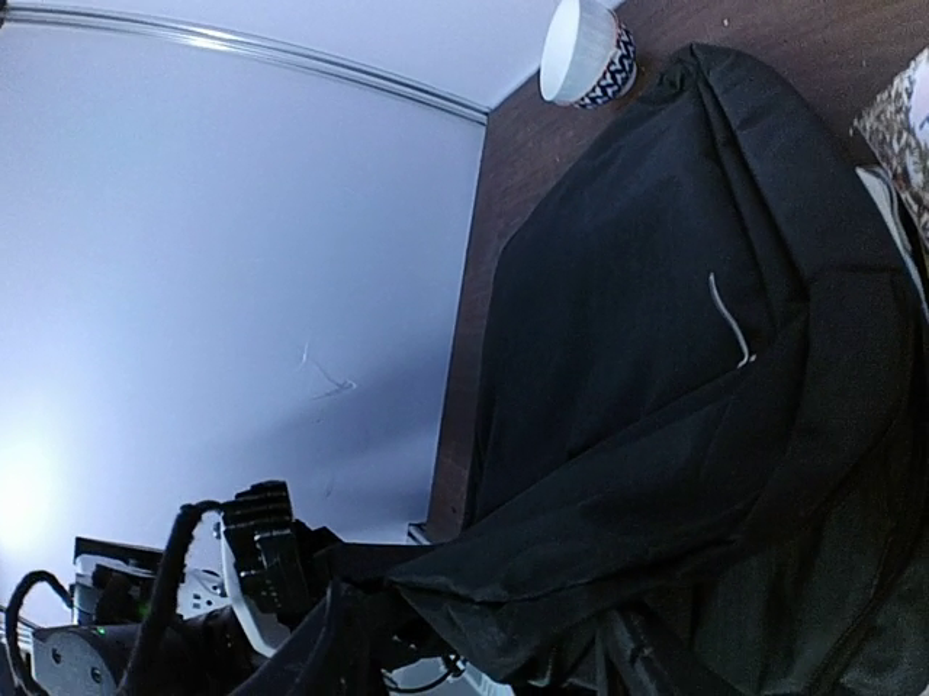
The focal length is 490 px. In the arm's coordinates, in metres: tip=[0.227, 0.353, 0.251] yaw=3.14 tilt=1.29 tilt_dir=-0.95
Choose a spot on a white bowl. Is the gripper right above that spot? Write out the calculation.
White bowl: at (578, 50)
Spot straight below the gripper: (804, 557)
Gap right in the picture ≈ -0.057 m
Gap up in the picture ≈ 0.422 m
Picture right, in the arm's axes = (cos(yaw), sin(yaw)) = (cos(3.14), sin(3.14)) = (-1.000, 0.002)
Picture up, in the arm's axes = (-sin(yaw), cos(yaw)) = (-0.002, -1.000)
Move = gap right × picture right + gap up × picture up = -0.057 × (-1.000, 0.002) + 0.422 × (-0.002, -1.000) = (0.056, -0.422) m
Goal = tip + move = (0.227, 0.353) + (0.056, -0.422) = (0.283, -0.069) m
Length of the move = √(0.056² + (-0.422)²) = 0.426 m
Lined up (within 0.02 m)? 0.426 ≥ 0.02, so no
